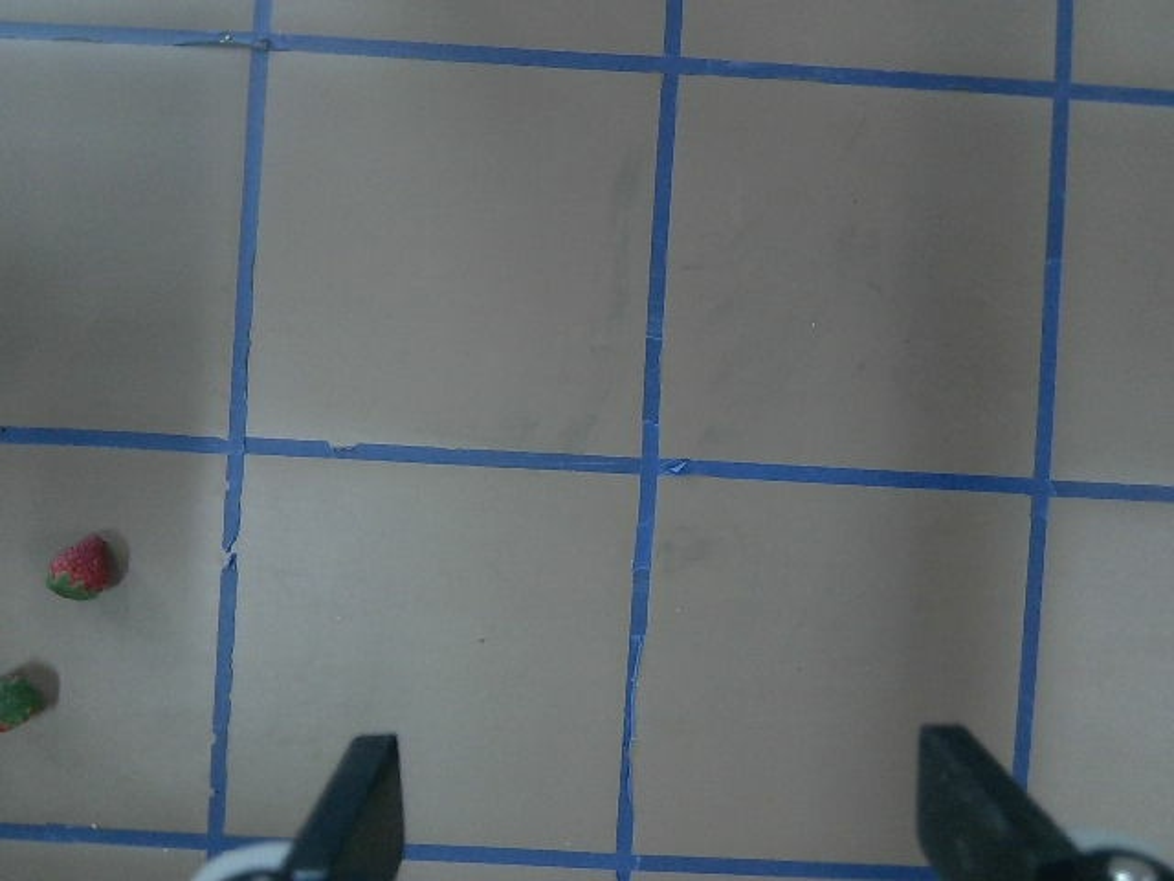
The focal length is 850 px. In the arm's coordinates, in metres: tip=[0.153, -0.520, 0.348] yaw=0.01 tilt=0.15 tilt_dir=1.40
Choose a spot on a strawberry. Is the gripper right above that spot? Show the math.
Strawberry: at (83, 568)
Going straight down, the gripper lands at: (601, 568)
Gap right in the picture ≈ -0.291 m
Gap up in the picture ≈ 0.010 m
Picture right, in the arm's axes = (cos(yaw), sin(yaw)) = (cos(0.01), sin(0.01)) = (1.000, 0.010)
Picture up, in the arm's axes = (-sin(yaw), cos(yaw)) = (-0.010, 1.000)
Move = gap right × picture right + gap up × picture up = -0.291 × (1.000, 0.010) + 0.010 × (-0.010, 1.000) = (-0.291, 0.007) m
New position = tip + move = (0.153, -0.520) + (-0.291, 0.007) = (-0.138, -0.513) m
Length of the move = √((-0.291)² + 0.007²) = 0.291 m
Lined up (within 0.02 m)? 0.291 ≥ 0.02, so no
